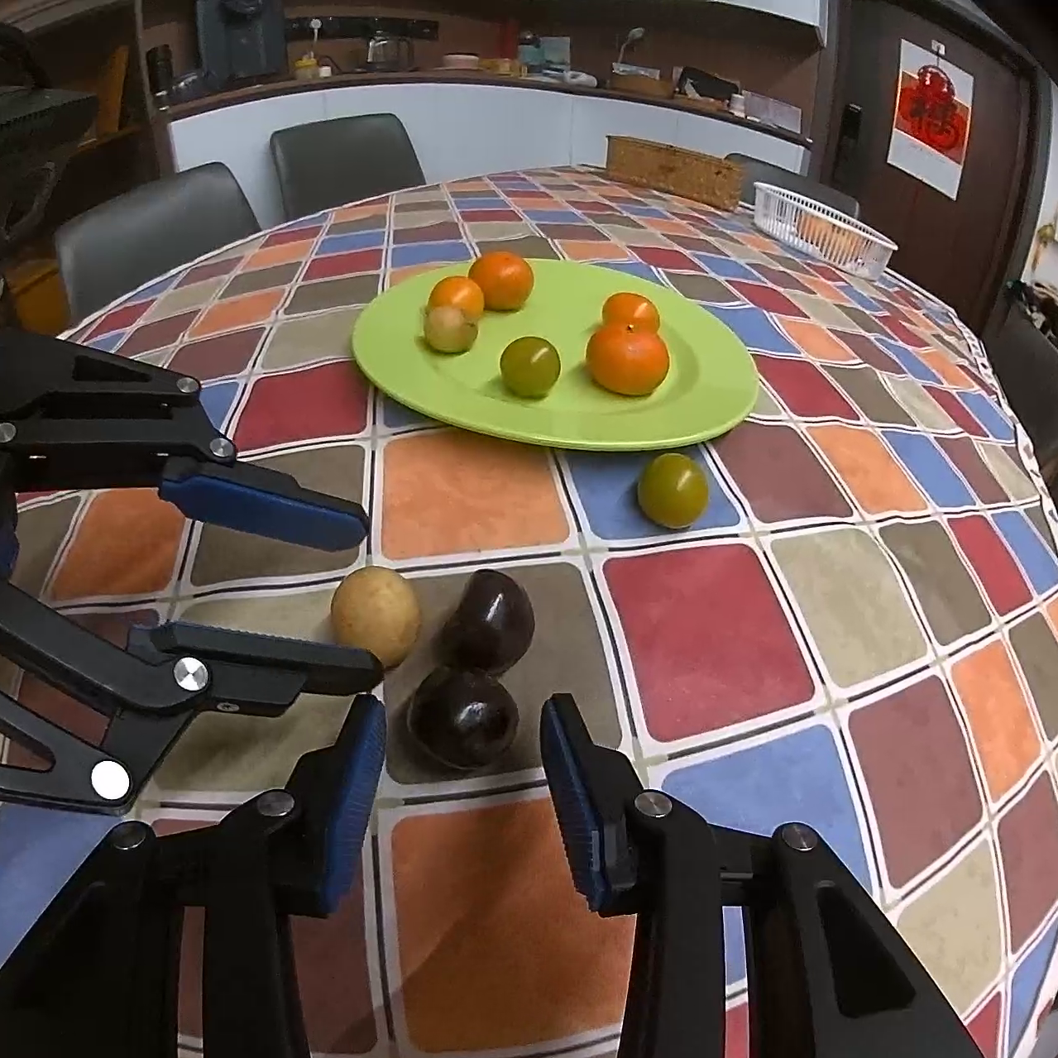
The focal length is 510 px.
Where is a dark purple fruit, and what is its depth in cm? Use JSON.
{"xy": [461, 715], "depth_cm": 12.1}
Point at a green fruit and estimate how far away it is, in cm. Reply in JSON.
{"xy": [530, 364], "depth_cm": 21.0}
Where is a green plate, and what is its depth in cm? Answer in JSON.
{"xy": [710, 390], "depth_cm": 22.0}
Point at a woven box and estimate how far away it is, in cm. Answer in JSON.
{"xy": [636, 162], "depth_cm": 67.0}
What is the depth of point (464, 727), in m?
0.120
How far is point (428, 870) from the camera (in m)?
0.115
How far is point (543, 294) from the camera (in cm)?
29.9
